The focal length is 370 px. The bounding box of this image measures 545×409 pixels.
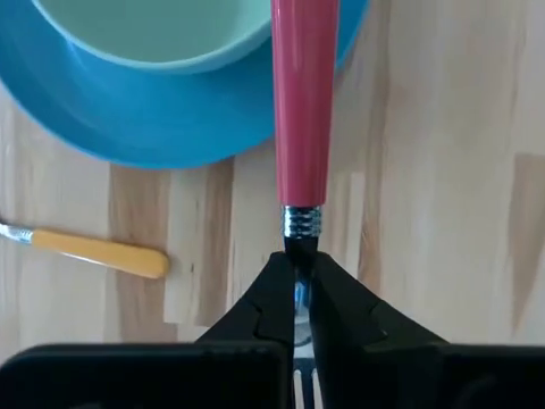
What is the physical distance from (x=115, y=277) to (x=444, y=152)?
0.241 m

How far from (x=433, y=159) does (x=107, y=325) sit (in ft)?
0.831

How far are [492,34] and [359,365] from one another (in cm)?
25.4

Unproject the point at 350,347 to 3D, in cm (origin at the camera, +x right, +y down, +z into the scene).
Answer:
(1.4, 2.5, 6.4)

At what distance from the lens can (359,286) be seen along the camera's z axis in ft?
0.265

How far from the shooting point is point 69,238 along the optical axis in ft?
0.843

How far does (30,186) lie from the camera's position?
26.3 cm

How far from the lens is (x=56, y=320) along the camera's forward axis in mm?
265

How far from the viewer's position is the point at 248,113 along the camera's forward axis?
0.228 m

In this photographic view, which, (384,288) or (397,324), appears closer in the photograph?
(397,324)

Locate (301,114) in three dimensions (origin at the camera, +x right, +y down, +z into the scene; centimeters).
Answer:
(0.7, -2.1, 8.5)

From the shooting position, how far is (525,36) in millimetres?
232

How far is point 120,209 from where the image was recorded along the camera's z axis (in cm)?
25.8

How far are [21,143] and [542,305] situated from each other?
1.230ft

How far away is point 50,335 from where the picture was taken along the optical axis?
0.874 feet

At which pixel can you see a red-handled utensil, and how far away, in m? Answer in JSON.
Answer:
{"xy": [304, 103], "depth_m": 0.085}

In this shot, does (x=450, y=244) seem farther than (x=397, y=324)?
Yes

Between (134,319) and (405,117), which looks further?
(134,319)
